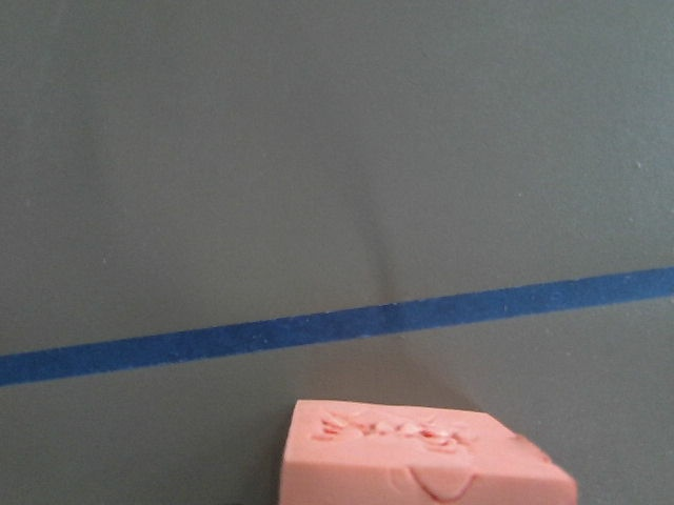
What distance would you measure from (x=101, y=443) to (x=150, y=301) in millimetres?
46

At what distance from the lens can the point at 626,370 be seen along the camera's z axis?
15.9cm

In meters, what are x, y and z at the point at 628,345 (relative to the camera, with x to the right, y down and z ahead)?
(0.095, 0.029, 0.159)

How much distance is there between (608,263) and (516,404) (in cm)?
5.5

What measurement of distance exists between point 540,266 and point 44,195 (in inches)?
6.38

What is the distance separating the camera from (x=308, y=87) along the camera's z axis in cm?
16.2

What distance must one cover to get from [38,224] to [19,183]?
0.015 meters

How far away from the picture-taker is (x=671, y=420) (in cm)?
15.8

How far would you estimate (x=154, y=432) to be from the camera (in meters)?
0.152

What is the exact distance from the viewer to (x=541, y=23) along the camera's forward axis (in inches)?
6.57

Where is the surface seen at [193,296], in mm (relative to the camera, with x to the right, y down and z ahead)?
(-46, 13, 156)

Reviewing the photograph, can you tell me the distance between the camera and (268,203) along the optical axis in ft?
0.522

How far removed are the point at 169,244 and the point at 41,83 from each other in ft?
0.224

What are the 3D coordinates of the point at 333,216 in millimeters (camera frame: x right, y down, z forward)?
(-1, -13, 159)

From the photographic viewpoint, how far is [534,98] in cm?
16.5

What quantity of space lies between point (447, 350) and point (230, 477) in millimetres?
79

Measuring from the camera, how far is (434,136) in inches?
6.40

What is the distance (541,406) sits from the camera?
0.157 m
